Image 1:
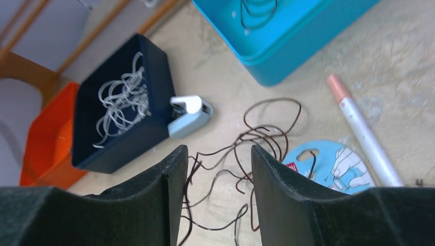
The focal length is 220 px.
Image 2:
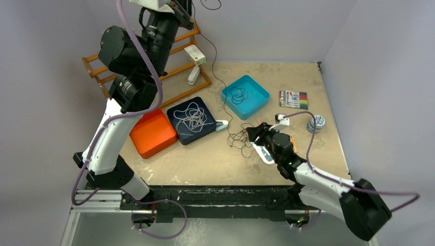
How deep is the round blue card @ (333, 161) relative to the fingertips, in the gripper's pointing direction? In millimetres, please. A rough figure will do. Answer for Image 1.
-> 21 mm
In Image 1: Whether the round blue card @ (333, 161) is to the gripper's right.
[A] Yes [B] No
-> A
